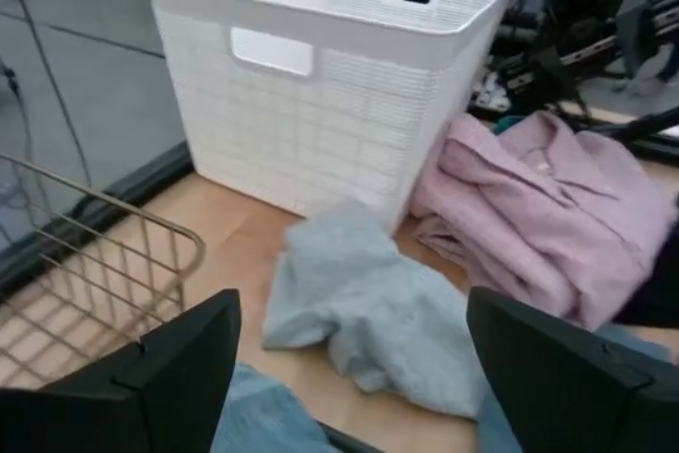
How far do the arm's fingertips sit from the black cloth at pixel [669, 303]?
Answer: Around 16.3 in, I'd say.
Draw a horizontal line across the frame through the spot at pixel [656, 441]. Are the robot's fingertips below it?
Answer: No.
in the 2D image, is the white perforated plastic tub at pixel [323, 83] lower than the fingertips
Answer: No.
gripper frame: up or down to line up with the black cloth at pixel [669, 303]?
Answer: Shift down.
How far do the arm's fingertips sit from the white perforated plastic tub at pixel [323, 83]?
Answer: Around 10.5 in, I'd say.
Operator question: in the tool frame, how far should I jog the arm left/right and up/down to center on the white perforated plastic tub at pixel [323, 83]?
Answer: Go 0.1 in left and 2.1 in up.
